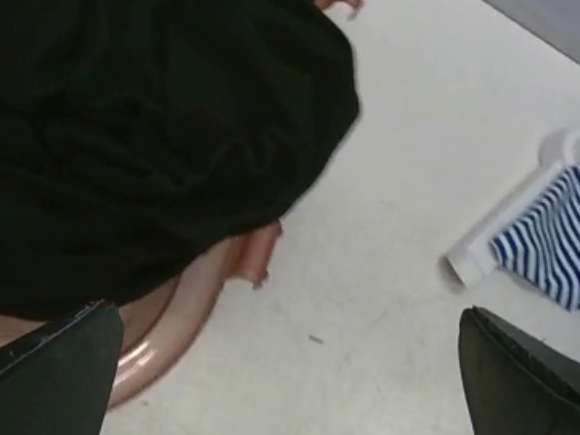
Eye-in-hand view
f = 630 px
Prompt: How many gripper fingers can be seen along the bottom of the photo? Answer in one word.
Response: Two

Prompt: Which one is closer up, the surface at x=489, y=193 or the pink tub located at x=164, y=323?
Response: the pink tub located at x=164, y=323

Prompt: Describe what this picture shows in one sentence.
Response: A gripper hovers over a pale surface with dark fabric draped over a pinkish, shiny container on the left and a white object with a blue-and-white cloth on the right.

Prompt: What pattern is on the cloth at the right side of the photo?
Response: Stripes

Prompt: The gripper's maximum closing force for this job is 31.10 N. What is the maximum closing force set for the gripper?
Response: The maximum closing force is 31.10 N.

